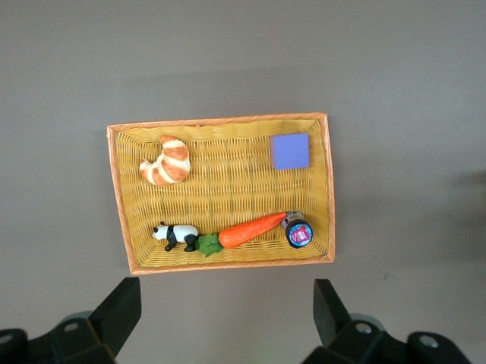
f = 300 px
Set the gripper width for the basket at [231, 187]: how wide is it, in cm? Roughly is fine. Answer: 28cm.
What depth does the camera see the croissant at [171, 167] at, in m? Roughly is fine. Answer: 0.54m.
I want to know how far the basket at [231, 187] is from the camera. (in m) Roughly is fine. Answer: 0.60m.
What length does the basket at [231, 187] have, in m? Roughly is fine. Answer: 0.40m.
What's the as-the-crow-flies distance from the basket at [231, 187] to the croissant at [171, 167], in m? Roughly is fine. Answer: 0.13m.
